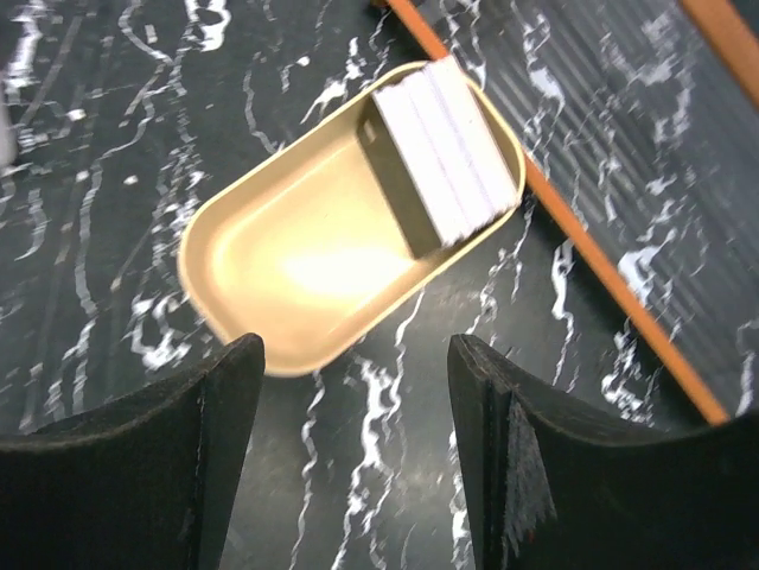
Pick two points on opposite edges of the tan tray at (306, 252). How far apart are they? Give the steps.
True span ≈ 10.7 cm
Opposite edges: (285, 149), (396, 306)
Span in the image = √((396 - 285)² + (306 - 149)²) = 192 px
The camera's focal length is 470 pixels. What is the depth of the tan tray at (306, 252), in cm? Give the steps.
Depth = focal length · true span / span in the image = 470 · 10.7 / 192 = 26.2 cm
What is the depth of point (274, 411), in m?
0.28
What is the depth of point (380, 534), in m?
0.28
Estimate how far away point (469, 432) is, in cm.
11.3
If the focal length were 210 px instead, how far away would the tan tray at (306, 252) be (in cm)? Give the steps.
Depth = focal length · true span / span in the image = 210 · 10.7 / 192 = 11.7 cm
